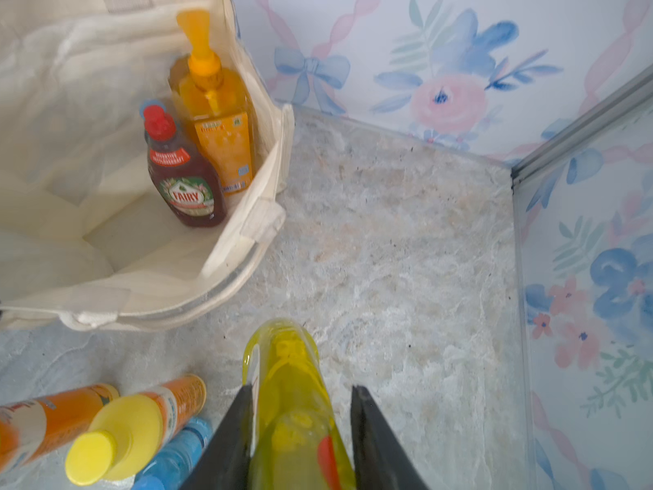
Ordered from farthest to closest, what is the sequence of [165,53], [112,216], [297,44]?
[297,44] > [112,216] > [165,53]

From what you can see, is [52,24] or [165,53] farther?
[165,53]

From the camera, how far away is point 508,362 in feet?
1.607

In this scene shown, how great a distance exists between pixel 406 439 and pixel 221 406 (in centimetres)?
28.0

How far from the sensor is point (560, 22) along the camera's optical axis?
0.412 m

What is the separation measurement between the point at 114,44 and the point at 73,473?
0.351m

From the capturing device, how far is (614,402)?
41.2 centimetres

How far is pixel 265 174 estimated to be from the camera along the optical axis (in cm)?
26.2

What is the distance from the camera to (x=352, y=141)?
568 millimetres

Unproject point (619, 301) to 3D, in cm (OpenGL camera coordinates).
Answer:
(43.2, -7.7, -43.6)

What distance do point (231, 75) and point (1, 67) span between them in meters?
0.204

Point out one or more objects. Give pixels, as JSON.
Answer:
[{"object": "yellow bottle", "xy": [289, 364]}]

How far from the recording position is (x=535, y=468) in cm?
46.6

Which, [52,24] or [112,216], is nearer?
[52,24]

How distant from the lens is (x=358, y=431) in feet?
0.275

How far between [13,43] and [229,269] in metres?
0.264

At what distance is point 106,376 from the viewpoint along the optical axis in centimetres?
36.8

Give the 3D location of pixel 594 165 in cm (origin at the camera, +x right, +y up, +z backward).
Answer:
(46.6, 13.0, -51.2)
